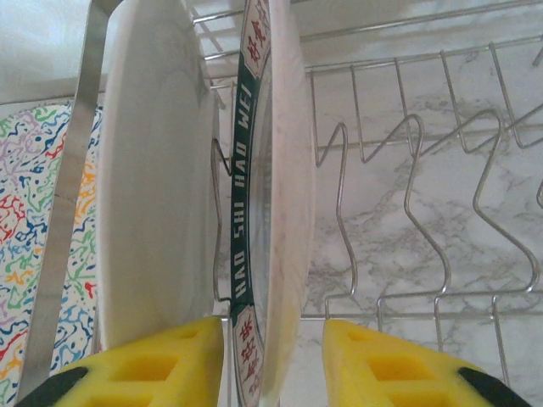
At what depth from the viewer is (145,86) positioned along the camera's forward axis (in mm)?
76

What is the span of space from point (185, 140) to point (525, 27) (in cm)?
25.2

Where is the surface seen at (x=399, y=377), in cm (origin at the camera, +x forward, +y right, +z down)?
(7.1, 2.7, 3.7)

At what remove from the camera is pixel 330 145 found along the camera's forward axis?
252 mm

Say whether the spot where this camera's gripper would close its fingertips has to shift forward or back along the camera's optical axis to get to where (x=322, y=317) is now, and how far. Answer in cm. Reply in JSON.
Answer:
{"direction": "forward", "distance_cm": 12.9}

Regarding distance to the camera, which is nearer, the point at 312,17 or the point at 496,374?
the point at 496,374

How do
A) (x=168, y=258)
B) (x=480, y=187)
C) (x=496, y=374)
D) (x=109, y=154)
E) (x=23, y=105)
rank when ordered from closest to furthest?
(x=109, y=154) < (x=168, y=258) < (x=496, y=374) < (x=480, y=187) < (x=23, y=105)

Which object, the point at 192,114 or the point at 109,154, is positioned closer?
the point at 109,154

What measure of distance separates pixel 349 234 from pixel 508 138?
0.416 feet

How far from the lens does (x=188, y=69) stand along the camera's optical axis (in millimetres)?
99

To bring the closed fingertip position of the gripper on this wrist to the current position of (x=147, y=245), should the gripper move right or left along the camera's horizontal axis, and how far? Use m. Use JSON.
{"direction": "left", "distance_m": 0.029}

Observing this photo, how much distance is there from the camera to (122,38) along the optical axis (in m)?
0.070

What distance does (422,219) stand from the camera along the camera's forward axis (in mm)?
225

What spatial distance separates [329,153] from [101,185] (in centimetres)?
20.4

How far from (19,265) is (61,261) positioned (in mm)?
154

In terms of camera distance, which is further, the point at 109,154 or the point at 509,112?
the point at 509,112

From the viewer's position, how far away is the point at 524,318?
198 mm

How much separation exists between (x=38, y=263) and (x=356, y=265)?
24.4 centimetres

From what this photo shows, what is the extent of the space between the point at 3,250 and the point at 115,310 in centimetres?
27.6

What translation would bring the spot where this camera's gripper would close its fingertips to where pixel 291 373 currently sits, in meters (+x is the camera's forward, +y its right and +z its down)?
(0.125, 0.013, 0.074)

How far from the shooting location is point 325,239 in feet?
0.771

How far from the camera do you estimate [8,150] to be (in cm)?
29.7

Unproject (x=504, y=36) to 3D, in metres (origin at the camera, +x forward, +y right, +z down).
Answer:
(0.229, 0.161, -0.118)

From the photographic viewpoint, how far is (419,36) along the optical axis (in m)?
0.234

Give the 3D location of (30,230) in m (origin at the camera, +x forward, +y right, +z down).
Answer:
(0.271, -0.198, 0.020)

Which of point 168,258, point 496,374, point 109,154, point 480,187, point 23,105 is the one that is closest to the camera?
point 109,154

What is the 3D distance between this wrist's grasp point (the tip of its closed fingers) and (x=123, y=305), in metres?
0.042
